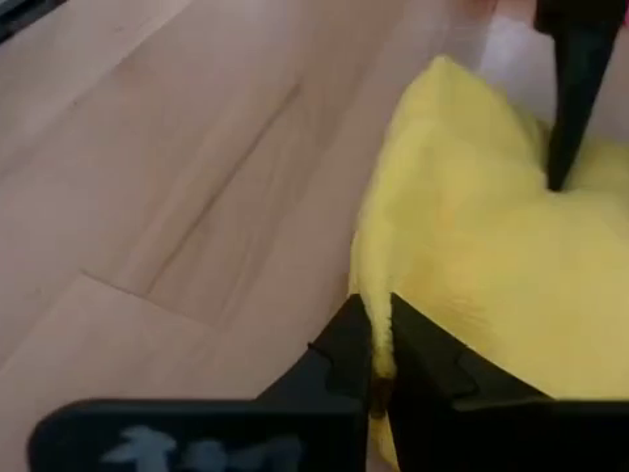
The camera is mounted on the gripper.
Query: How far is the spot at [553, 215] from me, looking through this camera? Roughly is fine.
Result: ~15 cm
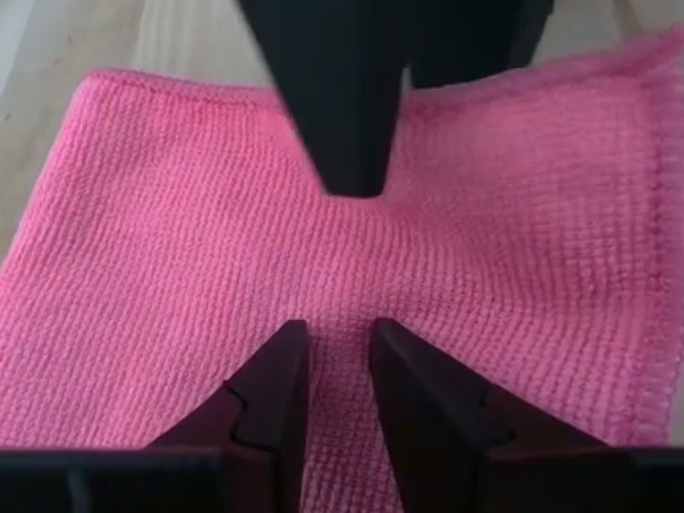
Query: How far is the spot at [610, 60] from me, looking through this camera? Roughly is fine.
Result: ~13 cm
